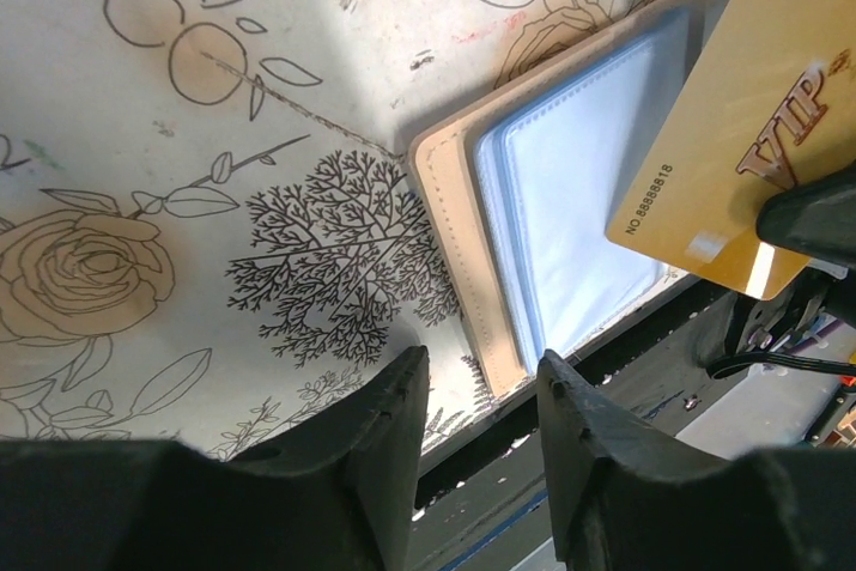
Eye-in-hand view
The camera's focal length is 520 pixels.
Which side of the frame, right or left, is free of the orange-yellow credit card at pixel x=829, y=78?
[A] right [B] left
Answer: B
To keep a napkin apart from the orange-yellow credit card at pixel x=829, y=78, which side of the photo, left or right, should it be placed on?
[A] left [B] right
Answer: A
